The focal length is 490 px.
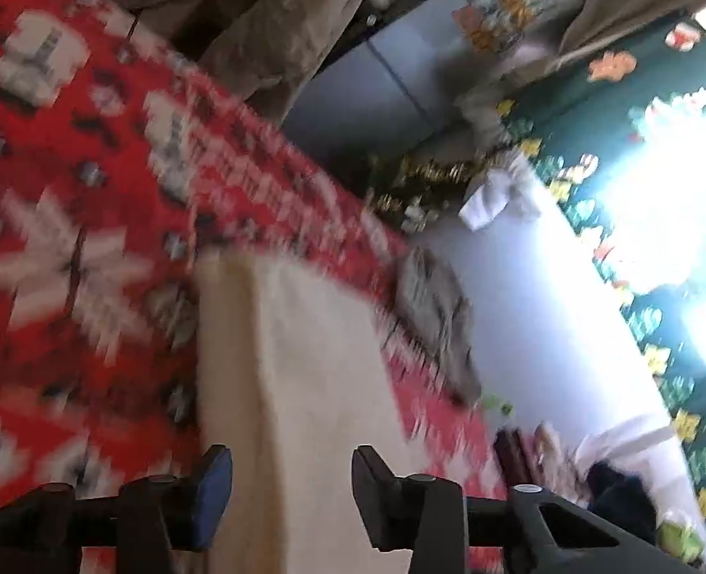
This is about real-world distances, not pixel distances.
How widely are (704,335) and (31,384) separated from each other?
1.237 metres

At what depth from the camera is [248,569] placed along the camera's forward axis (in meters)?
0.165

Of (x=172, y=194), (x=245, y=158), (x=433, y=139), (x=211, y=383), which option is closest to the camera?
(x=211, y=383)

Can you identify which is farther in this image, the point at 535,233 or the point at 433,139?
the point at 433,139

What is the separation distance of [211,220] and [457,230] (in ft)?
4.527

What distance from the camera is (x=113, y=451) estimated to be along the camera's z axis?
173 millimetres

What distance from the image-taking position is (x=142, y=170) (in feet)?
0.973

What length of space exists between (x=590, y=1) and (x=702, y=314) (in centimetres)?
123.2

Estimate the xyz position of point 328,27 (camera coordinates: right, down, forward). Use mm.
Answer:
(-38, -588, 979)

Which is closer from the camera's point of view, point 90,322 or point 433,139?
point 90,322

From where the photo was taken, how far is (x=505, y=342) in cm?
137.7

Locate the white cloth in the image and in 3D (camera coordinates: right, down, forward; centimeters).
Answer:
(296, 360), at (-2.9, 3.7, 24.2)

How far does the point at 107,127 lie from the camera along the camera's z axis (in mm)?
284

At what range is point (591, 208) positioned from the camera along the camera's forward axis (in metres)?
1.228

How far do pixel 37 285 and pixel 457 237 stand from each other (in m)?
1.538

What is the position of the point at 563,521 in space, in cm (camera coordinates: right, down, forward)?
(4.3, 4.4, 8.0)

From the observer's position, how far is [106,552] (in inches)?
5.65

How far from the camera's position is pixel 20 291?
6.71 inches
